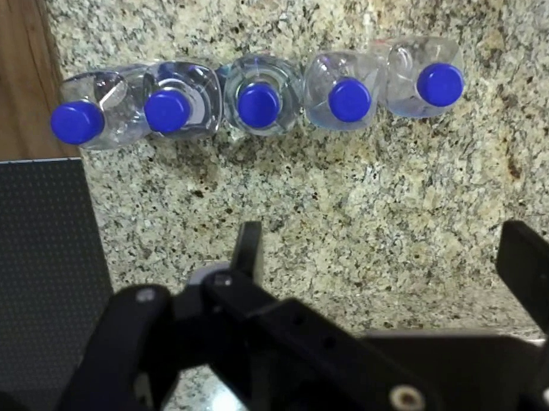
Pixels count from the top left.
I'm wondering whether the blue cap at (440, 79) is less wide than 6 cm.
A. No
B. Yes
B
Let me check the distance from the blue cap at (440, 79) to the bottle at (409, 97).
A. 6.6 cm
B. 3.1 cm
C. 4.5 cm
C
If I'm looking through this camera, how far away is the bottle at (409, 97)?
A. 34.7 cm
B. 65.8 cm
A
